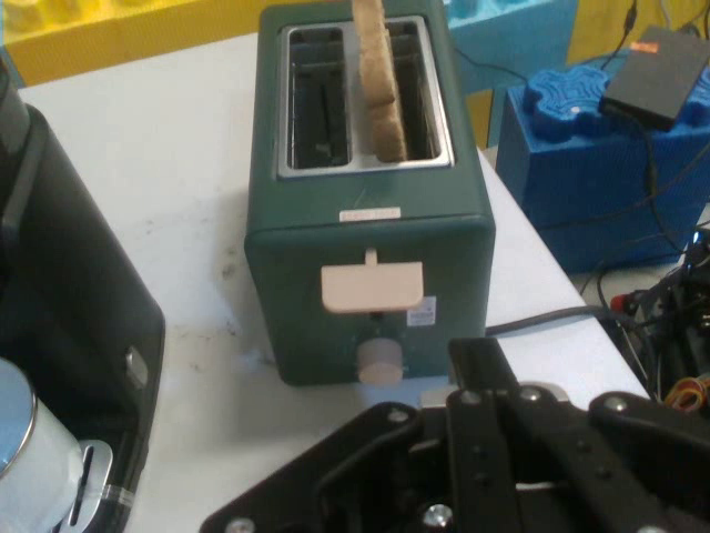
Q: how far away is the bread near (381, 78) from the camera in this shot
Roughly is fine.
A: The z-distance from the camera to the bread near (381, 78) is 33 centimetres.
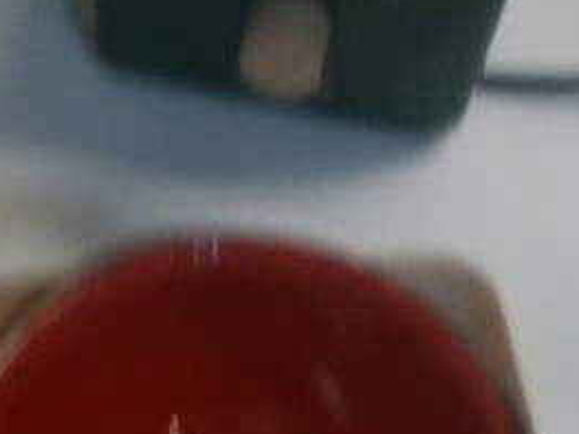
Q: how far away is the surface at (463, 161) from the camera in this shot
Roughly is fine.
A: The z-distance from the camera to the surface at (463, 161) is 48 centimetres.
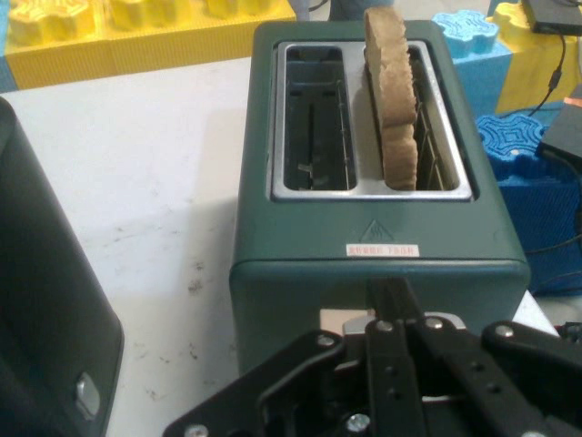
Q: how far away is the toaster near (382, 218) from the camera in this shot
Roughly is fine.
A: The z-distance from the camera to the toaster near (382, 218) is 24 centimetres.
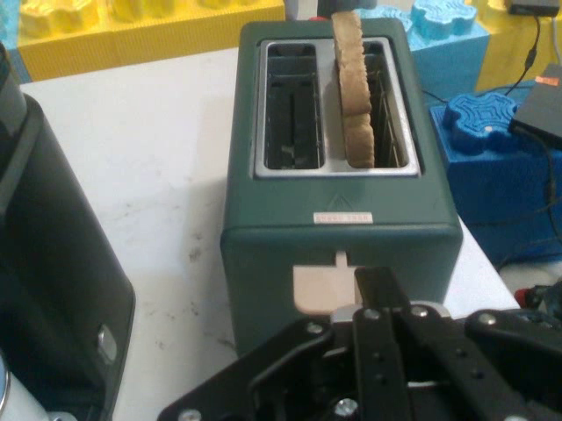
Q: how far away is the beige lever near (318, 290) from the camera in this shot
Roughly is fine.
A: The z-distance from the camera to the beige lever near (318, 290) is 26 centimetres.
